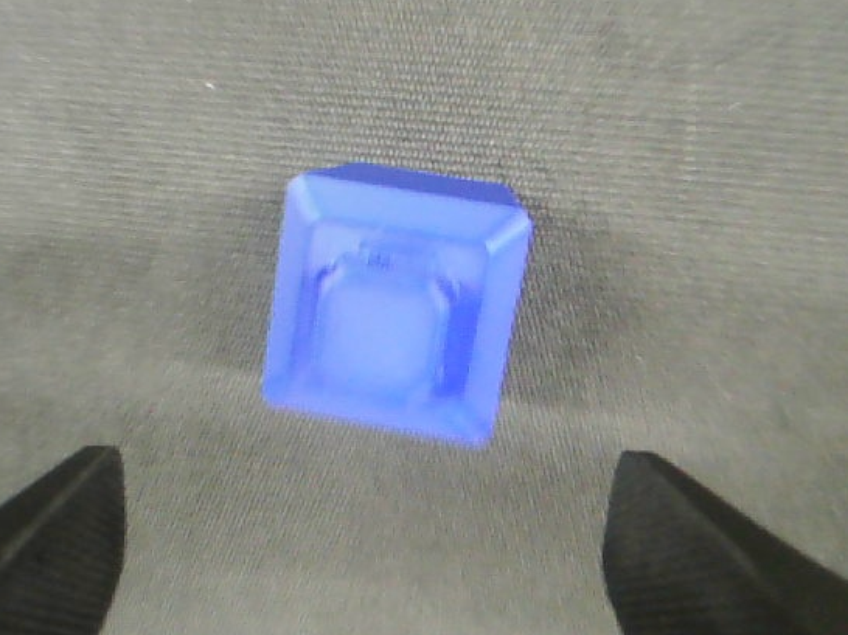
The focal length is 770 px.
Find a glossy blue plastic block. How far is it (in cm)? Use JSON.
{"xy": [401, 267], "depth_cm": 13.0}
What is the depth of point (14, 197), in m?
0.233
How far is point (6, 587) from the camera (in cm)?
7.8
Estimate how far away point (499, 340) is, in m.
0.143
